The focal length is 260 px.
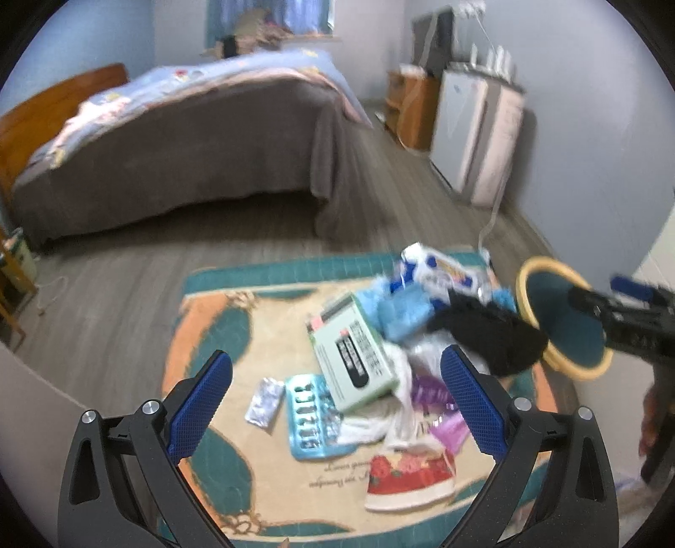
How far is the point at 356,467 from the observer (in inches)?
8.48

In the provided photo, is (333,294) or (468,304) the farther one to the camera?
(333,294)

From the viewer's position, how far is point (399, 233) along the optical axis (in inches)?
33.57

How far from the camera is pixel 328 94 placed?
22.11 inches

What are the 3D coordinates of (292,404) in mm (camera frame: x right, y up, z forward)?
(-50, -138, 259)

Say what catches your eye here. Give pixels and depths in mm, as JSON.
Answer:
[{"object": "patterned cushioned table", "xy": [210, 338], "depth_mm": 308}, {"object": "green medicine box", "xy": [352, 357], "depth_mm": 263}, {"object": "small foil packet", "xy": [264, 398], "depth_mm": 260}, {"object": "black bag", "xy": [490, 338], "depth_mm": 243}, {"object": "red-and-white wrapper", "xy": [408, 473], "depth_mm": 192}, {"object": "blue pill blister", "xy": [309, 417], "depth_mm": 247}]

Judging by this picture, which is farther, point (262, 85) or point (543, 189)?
point (543, 189)

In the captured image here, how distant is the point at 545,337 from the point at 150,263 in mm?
1009

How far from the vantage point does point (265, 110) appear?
572 millimetres

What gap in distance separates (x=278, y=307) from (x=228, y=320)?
0.235ft

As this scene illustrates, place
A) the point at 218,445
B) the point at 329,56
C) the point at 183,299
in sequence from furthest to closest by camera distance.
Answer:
1. the point at 329,56
2. the point at 183,299
3. the point at 218,445

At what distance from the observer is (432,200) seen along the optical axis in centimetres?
102.5

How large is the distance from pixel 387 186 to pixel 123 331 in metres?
1.134

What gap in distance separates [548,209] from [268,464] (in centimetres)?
112.4

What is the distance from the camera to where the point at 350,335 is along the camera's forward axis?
0.914ft

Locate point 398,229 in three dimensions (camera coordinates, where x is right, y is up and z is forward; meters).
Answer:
(0.206, 0.168, 0.865)

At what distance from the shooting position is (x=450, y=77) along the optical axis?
83.2 centimetres

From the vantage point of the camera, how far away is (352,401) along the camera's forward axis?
23.8cm
